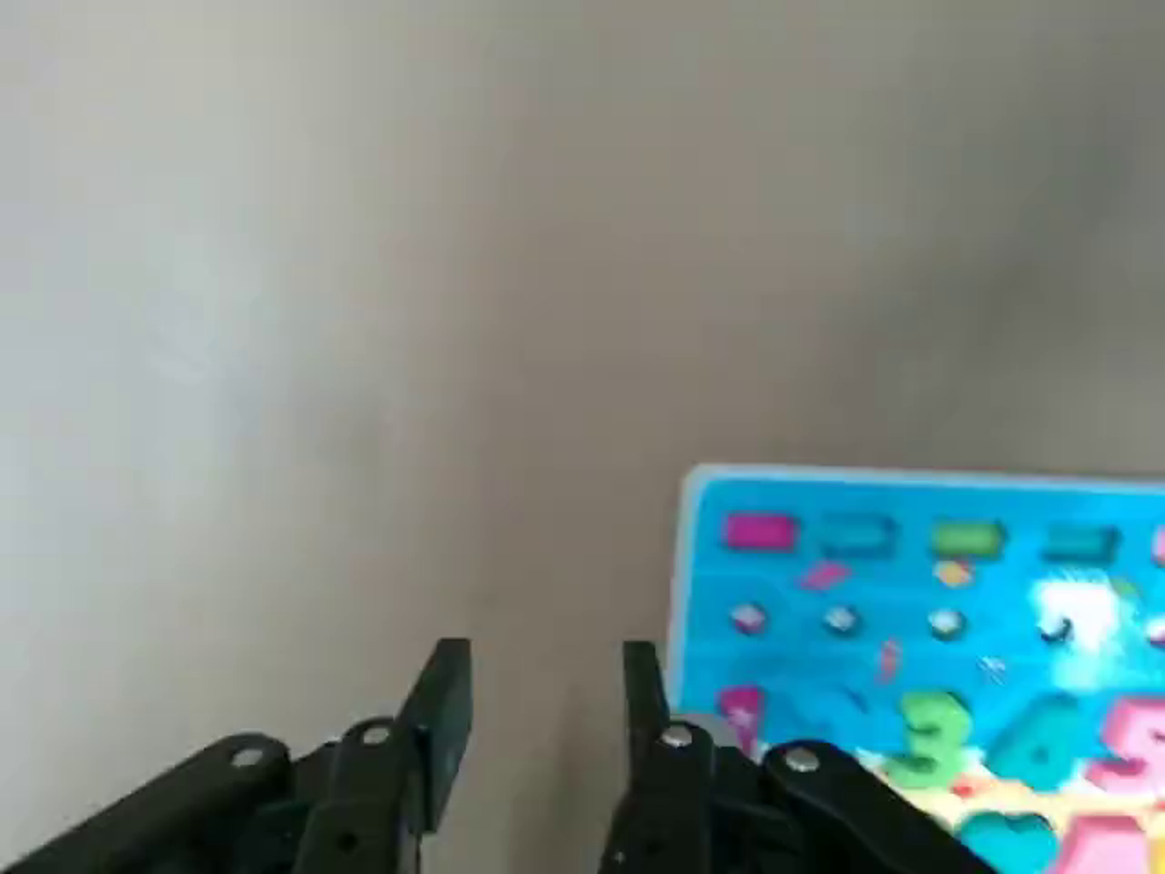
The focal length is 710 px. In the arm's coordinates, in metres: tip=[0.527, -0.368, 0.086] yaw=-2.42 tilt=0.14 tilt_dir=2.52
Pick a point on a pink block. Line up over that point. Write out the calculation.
Pink block: at (767, 532)
Going straight down, the gripper lands at: (557, 527)
Offset right in the image ≈ 0.071 m
Offset up in the image ≈ -0.001 m
Image right, in the arm's axes = (cos(yaw), sin(yaw)) = (cos(-2.42), sin(-2.42)) = (-0.751, -0.661)
Image up, in the arm's axes = (-sin(yaw), cos(yaw)) = (0.661, -0.751)
Move = offset right * image right + offset up * image up = 0.071 * (-0.751, -0.661) + (-0.001) * (0.661, -0.751) = (-0.054, -0.046) m
New position = tip + move = (0.527, -0.368) + (-0.054, -0.046) = (0.473, -0.414) m
Length of the move = sqrt((-0.054)^2 + (-0.046)^2) = 0.071 m
Lined up to begin with (within 0.02 m)? 0.071 >= 0.02, so no
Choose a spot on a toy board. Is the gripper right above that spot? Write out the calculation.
Toy board: at (949, 627)
Going straight down, the gripper lands at: (557, 527)
Offset right in the image ≈ 0.138 m
Offset up in the image ≈ -0.038 m
Image right, in the arm's axes = (cos(yaw), sin(yaw)) = (cos(-2.42), sin(-2.42)) = (-0.751, -0.661)
Image up, in the arm's axes = (-sin(yaw), cos(yaw)) = (0.661, -0.751)
Move = offset right * image right + offset up * image up = 0.138 * (-0.751, -0.661) + (-0.038) * (0.661, -0.751) = (-0.129, -0.063) m
New position = tip + move = (0.527, -0.368) + (-0.129, -0.063) = (0.398, -0.431) m
Length of the move = sqrt((-0.129)^2 + (-0.063)^2) = 0.144 m
Lined up (within 0.02 m)? 0.144 >= 0.02, so no
